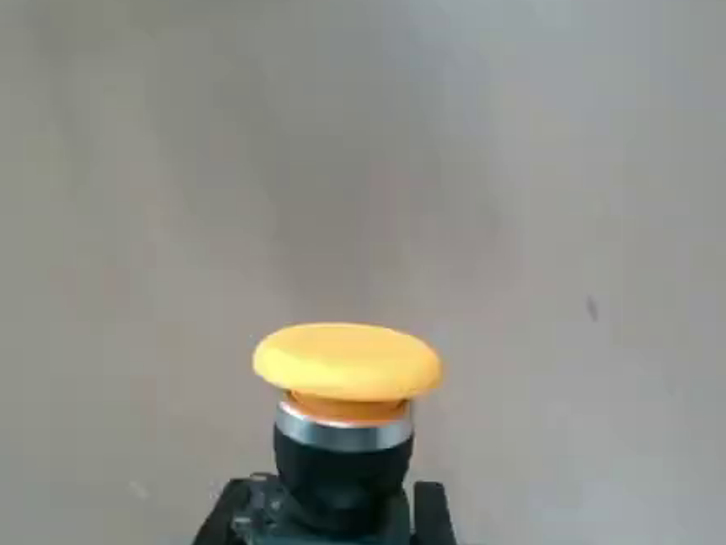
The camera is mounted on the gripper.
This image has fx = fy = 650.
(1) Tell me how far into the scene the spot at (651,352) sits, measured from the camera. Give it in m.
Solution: About 0.255 m
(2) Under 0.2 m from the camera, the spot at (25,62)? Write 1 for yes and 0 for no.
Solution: 0
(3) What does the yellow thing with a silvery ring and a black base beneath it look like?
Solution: It looks like a mushroom-style push button.
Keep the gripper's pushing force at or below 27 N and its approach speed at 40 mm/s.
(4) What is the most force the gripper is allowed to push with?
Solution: The gripper may push with at most 27 N.
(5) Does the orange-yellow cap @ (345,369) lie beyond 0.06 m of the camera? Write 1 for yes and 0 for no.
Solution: 1
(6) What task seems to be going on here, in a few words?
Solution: Possibly pressing or handling a button
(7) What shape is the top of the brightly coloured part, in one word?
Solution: Round
